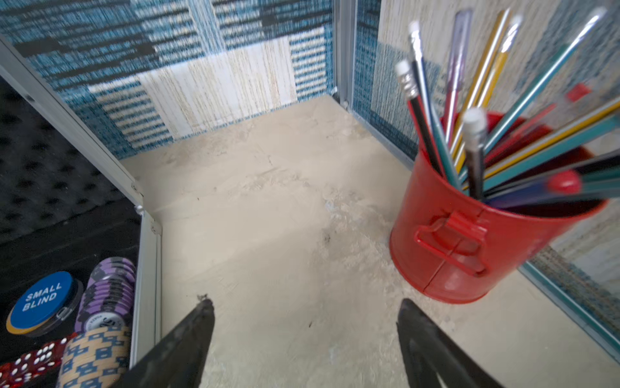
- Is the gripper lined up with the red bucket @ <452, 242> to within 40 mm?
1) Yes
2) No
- 2
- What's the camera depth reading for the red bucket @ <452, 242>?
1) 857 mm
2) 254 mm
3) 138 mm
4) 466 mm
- 3
